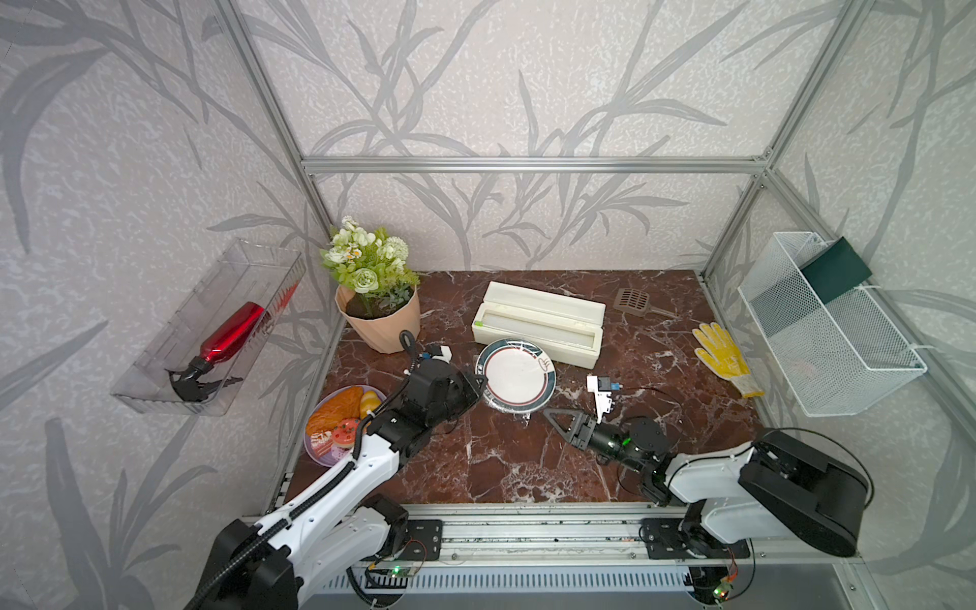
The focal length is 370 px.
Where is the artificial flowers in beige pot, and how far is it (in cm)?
(376, 294), 92.8 cm
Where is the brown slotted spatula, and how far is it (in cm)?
(634, 301), 112.7 cm
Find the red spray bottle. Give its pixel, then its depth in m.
(192, 382), 0.598 m
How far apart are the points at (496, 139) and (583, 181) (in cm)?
26.3
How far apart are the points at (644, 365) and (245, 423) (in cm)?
95.5
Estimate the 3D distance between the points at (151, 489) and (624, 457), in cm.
77.8
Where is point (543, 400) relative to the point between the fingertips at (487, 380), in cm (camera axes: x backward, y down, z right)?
1.2, 4.0, 12.1
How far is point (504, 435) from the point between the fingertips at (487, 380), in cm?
17.2
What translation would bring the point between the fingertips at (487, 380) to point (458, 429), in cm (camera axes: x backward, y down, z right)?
-8.8, 13.4, -7.6
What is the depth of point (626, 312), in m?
1.131
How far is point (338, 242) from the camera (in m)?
0.822
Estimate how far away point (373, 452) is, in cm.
53.9
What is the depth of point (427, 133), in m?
0.926
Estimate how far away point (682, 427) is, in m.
0.901
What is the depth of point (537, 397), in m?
0.811
